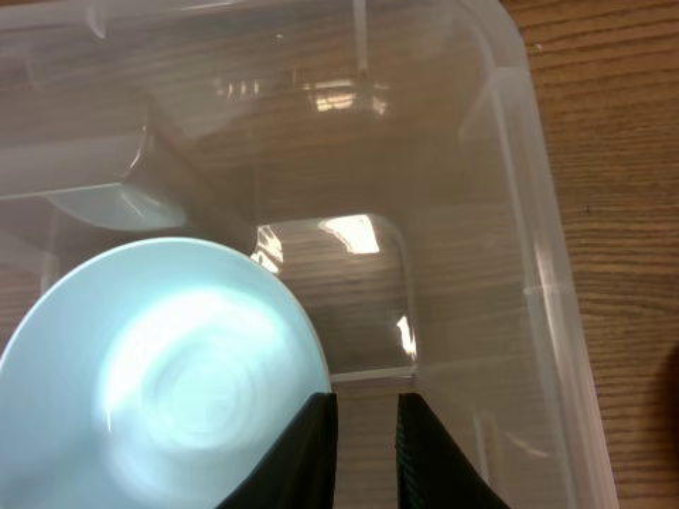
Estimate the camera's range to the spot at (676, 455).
19.5 centimeters

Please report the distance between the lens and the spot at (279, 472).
6.3 centimeters

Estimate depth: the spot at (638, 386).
20.2 centimeters

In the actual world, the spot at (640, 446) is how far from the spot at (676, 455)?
1.6 centimeters

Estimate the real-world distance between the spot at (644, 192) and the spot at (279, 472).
23.2 centimeters

